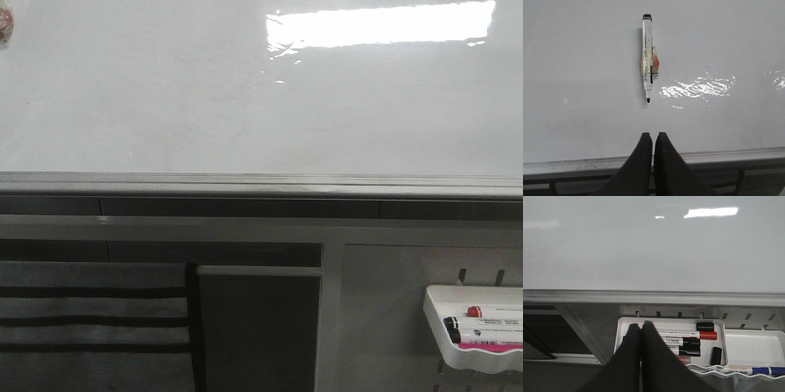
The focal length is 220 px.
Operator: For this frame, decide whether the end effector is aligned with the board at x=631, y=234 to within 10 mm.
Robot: Nope.
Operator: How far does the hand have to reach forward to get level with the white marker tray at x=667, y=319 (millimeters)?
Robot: 268
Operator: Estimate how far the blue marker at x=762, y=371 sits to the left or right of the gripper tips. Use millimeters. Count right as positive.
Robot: 215
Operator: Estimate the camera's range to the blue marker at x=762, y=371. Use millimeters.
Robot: 395
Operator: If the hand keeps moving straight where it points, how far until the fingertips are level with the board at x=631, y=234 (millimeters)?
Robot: 177
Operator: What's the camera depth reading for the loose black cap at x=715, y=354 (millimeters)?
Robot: 384
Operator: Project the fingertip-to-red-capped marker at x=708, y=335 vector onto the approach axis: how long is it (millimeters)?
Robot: 240
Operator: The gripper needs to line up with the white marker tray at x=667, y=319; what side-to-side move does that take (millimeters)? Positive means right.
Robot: 52
